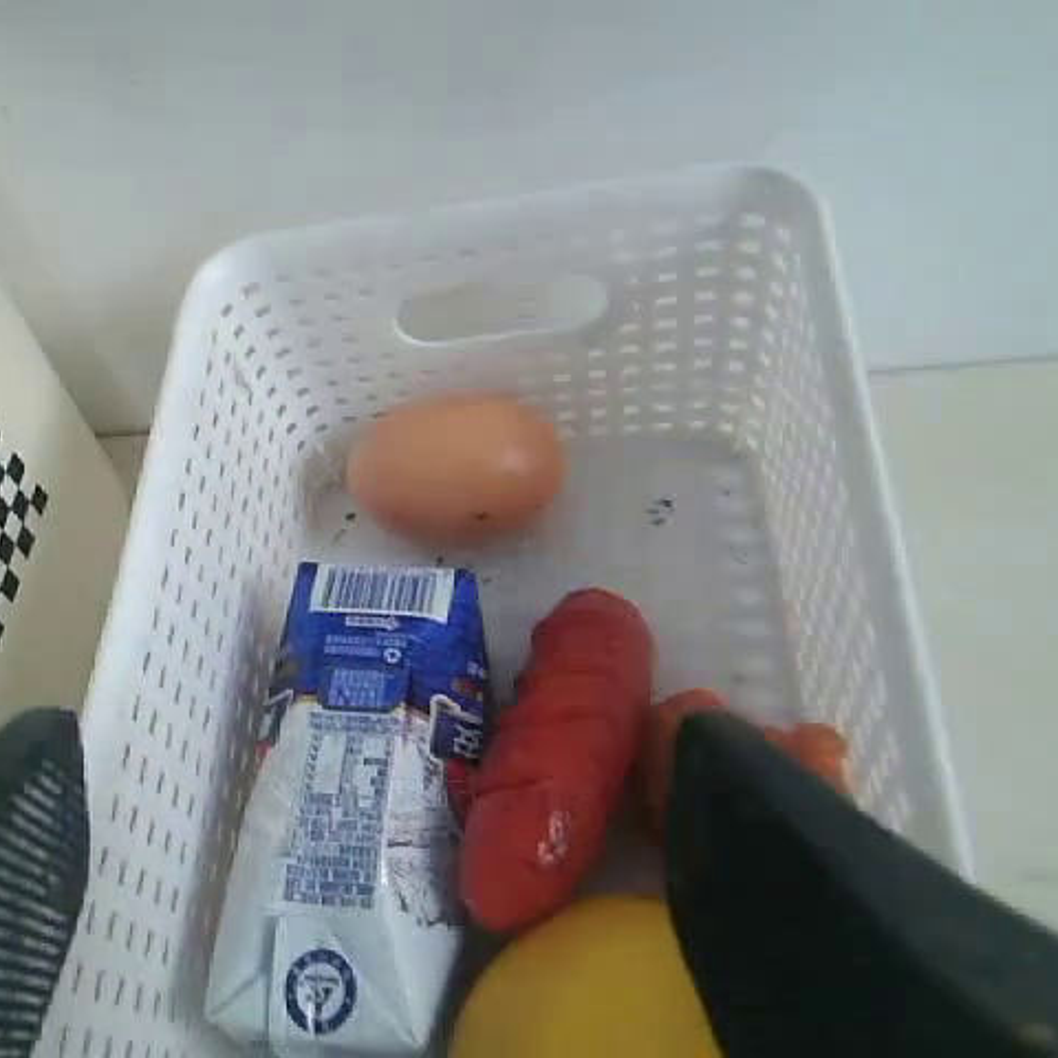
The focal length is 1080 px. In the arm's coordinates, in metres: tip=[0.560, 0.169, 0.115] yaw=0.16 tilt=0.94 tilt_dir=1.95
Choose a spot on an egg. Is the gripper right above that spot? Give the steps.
Egg: at (455, 463)
Where the gripper would land: (521, 941)
Offset right in the image ≈ -0.011 m
Offset up in the image ≈ 0.117 m
Image right, in the arm's axes = (cos(yaw), sin(yaw)) = (cos(0.16), sin(0.16)) = (0.987, 0.159)
Image up, in the arm's axes = (-sin(yaw), cos(yaw)) = (-0.159, 0.987)
Move = offset right × image right + offset up × image up = -0.011 × (0.987, 0.159) + 0.117 × (-0.159, 0.987) = (-0.029, 0.114) m
Target = tip + move = (0.560, 0.169) + (-0.029, 0.114) = (0.531, 0.283) m
Distance to move = √((-0.029)² + 0.114²) = 0.118 m
Lined up (within 0.02 m)? 0.118 ≥ 0.02, so no
